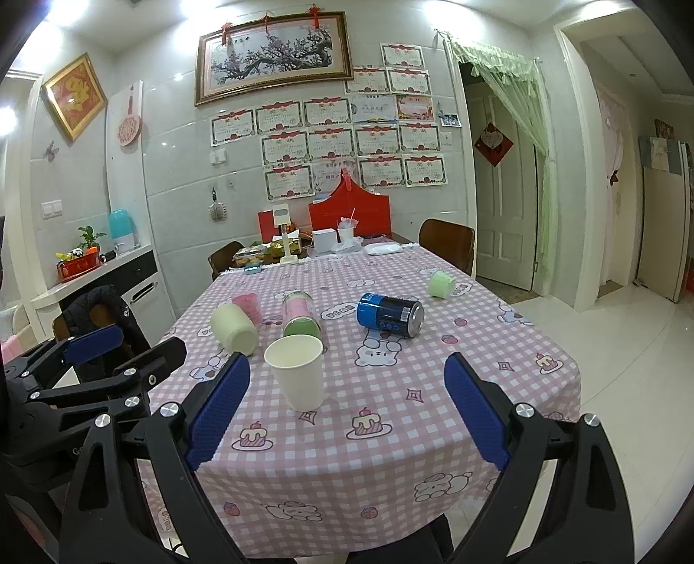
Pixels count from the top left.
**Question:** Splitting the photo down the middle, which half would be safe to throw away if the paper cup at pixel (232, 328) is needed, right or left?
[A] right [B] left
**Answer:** [A] right

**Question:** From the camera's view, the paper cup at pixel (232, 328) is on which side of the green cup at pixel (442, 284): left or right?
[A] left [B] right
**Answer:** [A] left

